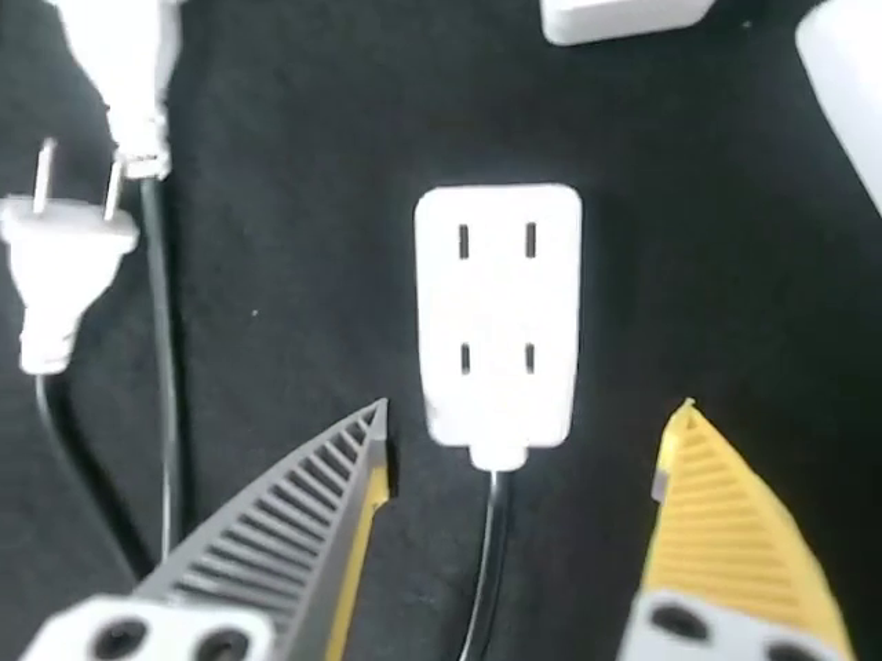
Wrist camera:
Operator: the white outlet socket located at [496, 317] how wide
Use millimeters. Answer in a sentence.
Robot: The real width of the white outlet socket located at [496, 317] is roughly 30 millimeters.
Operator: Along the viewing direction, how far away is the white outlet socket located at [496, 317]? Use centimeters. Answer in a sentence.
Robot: The white outlet socket located at [496, 317] is at a depth of 11.6 centimeters.
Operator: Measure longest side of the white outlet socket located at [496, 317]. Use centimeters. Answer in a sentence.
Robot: Judging from the image, the white outlet socket located at [496, 317] is about 5.6 centimeters long.
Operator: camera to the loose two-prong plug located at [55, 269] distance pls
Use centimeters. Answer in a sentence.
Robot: Looking through the camera, the loose two-prong plug located at [55, 269] is about 13.1 centimeters away.
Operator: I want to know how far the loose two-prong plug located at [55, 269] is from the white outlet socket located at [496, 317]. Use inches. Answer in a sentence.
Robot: The Euclidean distance from the loose two-prong plug located at [55, 269] to the white outlet socket located at [496, 317] measures 3.6 inches.
